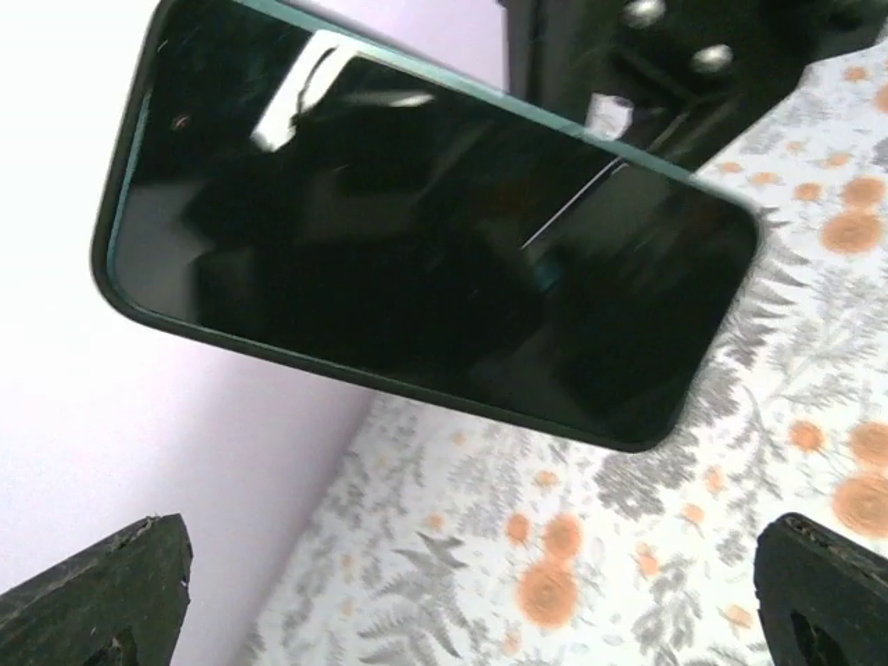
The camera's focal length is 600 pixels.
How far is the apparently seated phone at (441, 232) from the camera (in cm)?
13.8
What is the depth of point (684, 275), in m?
0.150
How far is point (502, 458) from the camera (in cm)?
52.1
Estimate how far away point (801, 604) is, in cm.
8.1
